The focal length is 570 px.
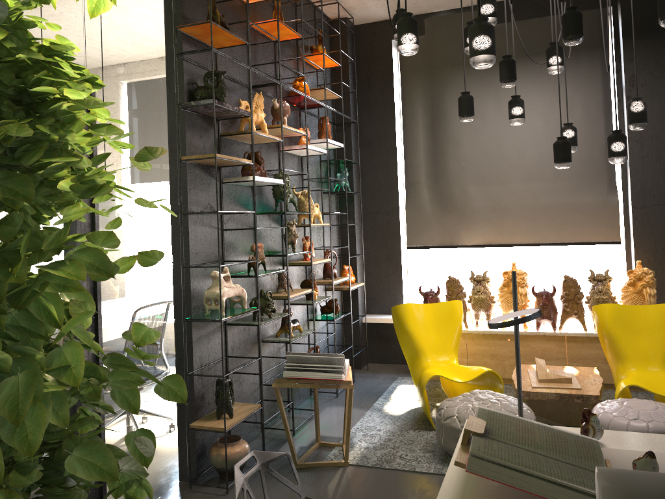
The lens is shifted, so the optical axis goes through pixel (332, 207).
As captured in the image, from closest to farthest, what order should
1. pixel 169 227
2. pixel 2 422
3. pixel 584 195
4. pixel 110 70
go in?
pixel 2 422 → pixel 110 70 → pixel 169 227 → pixel 584 195

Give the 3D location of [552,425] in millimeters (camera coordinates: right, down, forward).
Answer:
(724, 717, 1891)

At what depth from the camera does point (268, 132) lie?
4723 mm

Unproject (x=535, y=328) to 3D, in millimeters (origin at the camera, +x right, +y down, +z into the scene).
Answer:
(1965, 1167, 5561)

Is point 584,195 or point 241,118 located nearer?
point 241,118

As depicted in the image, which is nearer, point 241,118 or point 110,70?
point 110,70

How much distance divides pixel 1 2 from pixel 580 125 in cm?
590

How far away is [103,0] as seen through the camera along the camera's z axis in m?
1.21

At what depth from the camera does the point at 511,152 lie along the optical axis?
612 cm

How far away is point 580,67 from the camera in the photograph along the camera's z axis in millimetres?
5897

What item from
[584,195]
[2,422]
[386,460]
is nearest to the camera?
[2,422]

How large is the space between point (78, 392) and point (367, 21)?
6.08m

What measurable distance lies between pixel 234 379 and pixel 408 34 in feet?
8.71

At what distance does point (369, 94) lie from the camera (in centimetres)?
666

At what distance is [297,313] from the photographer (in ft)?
17.2

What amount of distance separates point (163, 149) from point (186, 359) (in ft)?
9.48

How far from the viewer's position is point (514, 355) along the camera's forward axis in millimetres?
5495

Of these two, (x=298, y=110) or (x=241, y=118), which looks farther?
(x=298, y=110)

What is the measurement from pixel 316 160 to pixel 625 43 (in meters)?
3.21

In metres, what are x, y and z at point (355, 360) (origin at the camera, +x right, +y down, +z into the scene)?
(0.26, 1.70, 6.37)

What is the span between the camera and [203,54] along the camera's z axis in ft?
13.0

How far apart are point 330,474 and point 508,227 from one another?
3403 millimetres

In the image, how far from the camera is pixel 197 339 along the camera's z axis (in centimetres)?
374
